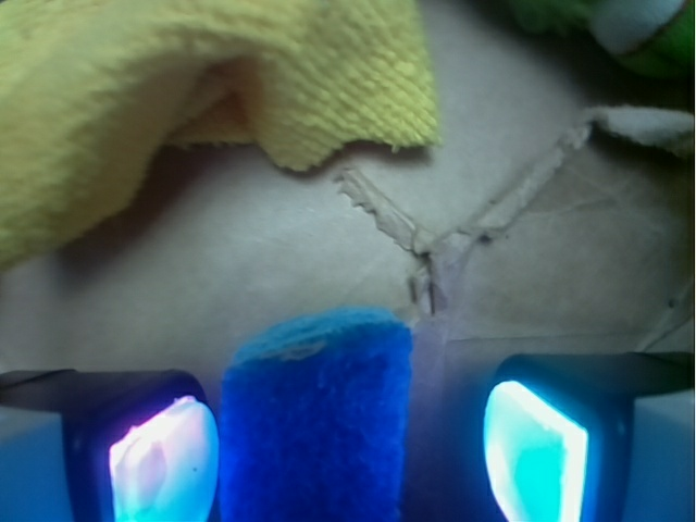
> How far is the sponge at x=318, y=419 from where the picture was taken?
About 2 in.
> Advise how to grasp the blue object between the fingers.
Squeeze it gently from both sides
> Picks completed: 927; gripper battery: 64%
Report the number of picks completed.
927 picks
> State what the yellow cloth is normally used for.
It is normally used for wiping and drying surfaces.
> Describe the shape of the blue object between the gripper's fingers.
A block with a rounded top
